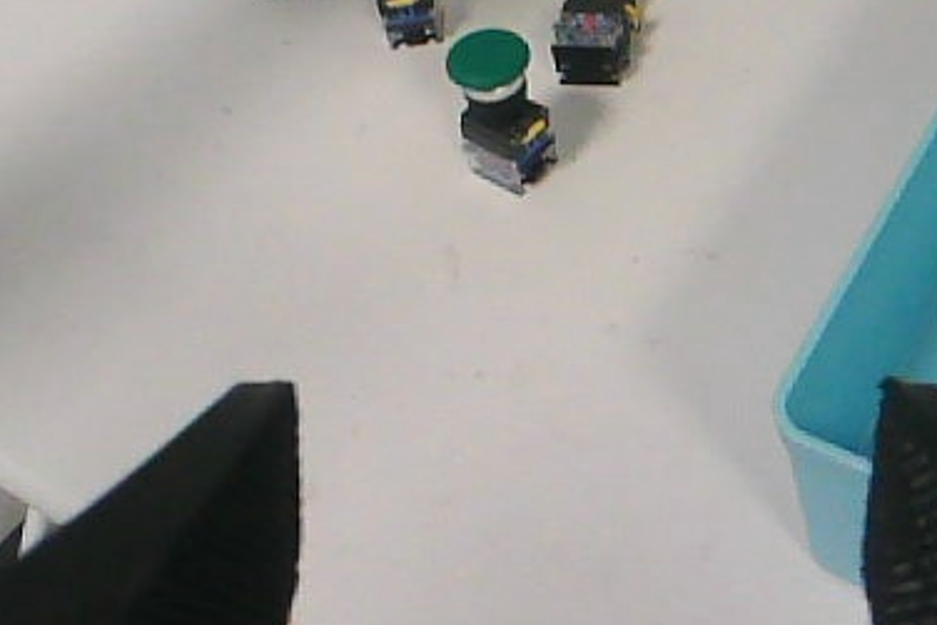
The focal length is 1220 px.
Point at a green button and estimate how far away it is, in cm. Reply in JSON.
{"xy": [487, 61], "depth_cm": 54.8}
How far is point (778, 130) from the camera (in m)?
0.595
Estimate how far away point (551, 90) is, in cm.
63.3
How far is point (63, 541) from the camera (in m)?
0.083
